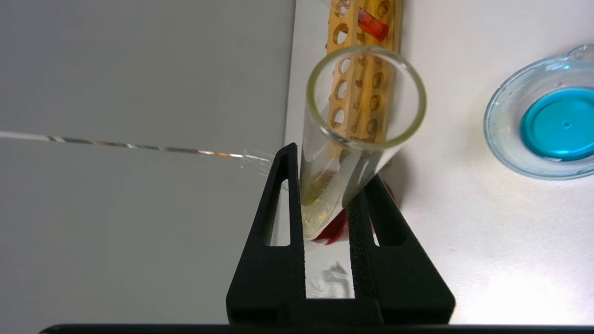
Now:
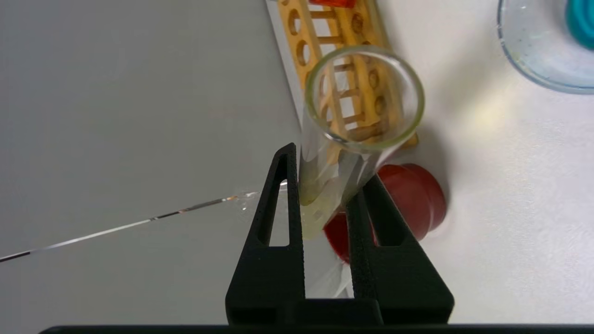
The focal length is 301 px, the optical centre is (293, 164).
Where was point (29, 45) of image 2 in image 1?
out of view
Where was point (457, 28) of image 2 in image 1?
[453, 95]
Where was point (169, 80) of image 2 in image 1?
[191, 23]
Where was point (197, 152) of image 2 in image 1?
[193, 100]
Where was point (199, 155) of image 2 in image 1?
[194, 104]
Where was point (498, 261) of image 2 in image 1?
hidden
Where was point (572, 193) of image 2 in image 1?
[481, 232]
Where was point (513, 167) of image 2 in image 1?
[452, 205]
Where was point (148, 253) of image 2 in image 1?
[117, 176]
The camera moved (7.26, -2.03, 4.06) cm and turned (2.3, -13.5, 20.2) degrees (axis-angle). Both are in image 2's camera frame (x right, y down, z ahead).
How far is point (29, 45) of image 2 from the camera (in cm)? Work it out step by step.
Match in image 1: out of view, so can't triangulate
Depth ≈ 35.8 cm
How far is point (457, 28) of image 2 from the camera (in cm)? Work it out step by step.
Match in image 1: (453, 95)
Lens distortion: small
With the camera's turn undone = (453, 95) rotated by (-2.3, 13.5, -20.2) degrees = (515, 26)
Disparity in x = 515 - 457 = 58 px
Pixels from centre = 515 - 293 = 222 px
Depth = (focal length * move right - pixels from centre * move ahead) / disparity = (301 * 7.26 - 222 * 4.06) / 58 = (2185.26 - 901.32) / 58 = 1283.94 / 58 = 22.1 cm
